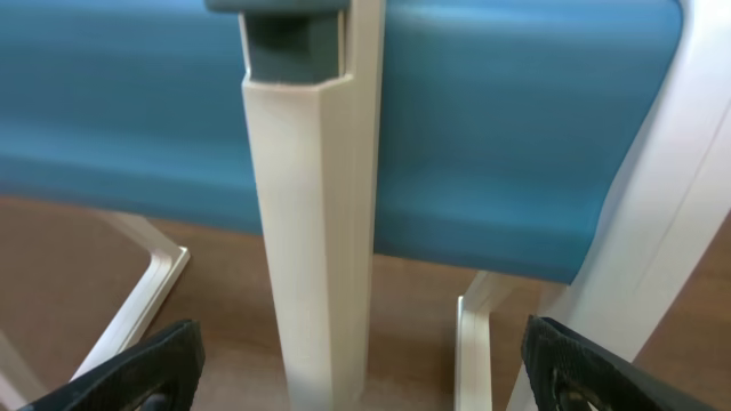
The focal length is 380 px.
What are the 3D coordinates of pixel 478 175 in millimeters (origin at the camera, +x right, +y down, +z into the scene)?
(32, -9, 105)

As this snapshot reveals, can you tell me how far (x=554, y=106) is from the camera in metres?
0.092

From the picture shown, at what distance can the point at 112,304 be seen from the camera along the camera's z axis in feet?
1.130

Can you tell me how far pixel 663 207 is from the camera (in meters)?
0.087

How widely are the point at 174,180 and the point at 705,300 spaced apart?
0.443m

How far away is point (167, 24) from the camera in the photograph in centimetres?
10.2

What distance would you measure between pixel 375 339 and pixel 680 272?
0.837 ft

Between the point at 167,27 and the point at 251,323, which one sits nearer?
the point at 167,27

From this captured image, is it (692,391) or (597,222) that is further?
(692,391)

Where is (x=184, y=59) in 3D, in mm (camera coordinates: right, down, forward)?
(-51, -42, 106)

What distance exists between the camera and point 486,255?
0.113m

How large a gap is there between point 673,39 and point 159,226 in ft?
1.450

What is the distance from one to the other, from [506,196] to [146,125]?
4.41 inches

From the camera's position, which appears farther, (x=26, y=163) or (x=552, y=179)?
(x=26, y=163)

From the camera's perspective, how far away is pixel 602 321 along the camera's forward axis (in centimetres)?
10.3

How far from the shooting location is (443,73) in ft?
0.305

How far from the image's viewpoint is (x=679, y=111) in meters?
0.080
